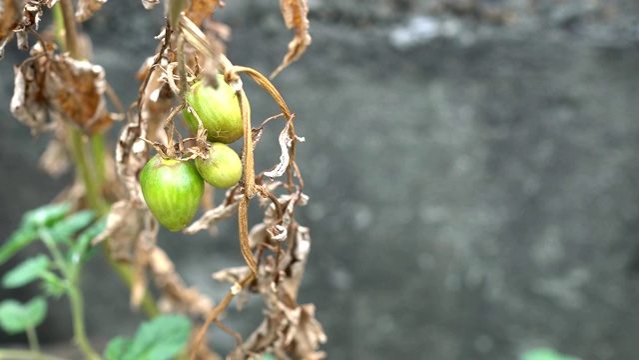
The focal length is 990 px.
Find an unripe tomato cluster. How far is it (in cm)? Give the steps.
Position in the image: (190, 177)
Edge pixels: (160, 223), (232, 89)
Size in the image = √((232 - 160)² + (223 - 89)²) = 152 px
Physical size ≈ 8.1 cm
Depth = focal length × physical size / size in the image = 990 × 8.1 / 152 = 52.8 cm
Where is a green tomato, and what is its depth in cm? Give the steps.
Position in the image: (172, 191)
Edge pixels: (158, 154), (184, 227)
Size in the image = √((184 - 158)² + (227 - 154)²) = 77 px
Physical size ≈ 4.1 cm
Depth = focal length × physical size / size in the image = 990 × 4.1 / 77 = 52.7 cm
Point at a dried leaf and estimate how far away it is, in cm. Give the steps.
Position in the image: (78, 93)
Edge pixels: (53, 58), (104, 130)
Size in the image = √((104 - 53)² + (130 - 58)²) = 88 px
Physical size ≈ 6.2 cm
Depth = focal length × physical size / size in the image = 990 × 6.2 / 88 = 69.8 cm
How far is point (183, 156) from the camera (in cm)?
53.9
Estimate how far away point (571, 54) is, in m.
1.026
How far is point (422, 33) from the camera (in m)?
1.039
